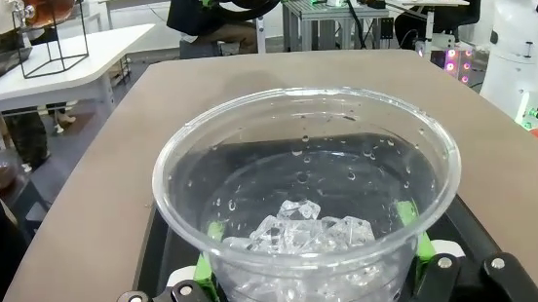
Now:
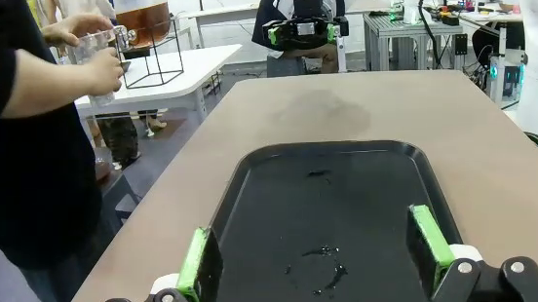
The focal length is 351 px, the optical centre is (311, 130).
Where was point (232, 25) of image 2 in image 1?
[143, 10]
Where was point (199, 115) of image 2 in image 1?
[107, 107]
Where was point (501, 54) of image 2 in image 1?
[428, 38]
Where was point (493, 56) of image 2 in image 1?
[418, 40]
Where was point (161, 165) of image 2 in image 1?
[71, 165]
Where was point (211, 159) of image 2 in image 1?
[122, 169]
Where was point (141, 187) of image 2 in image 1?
[52, 191]
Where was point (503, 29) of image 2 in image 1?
[431, 13]
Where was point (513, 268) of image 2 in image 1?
on the gripper
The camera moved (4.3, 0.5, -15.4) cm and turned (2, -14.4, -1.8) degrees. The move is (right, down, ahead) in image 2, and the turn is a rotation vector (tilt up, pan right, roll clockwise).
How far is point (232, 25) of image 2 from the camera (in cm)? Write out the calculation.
In image 1: (143, 10)
Lens distortion: too large to triangulate
Depth by eye ~ 379.3 cm
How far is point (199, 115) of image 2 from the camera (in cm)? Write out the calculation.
In image 1: (107, 107)
Lens distortion: too large to triangulate
Depth by eye ~ 113.0 cm
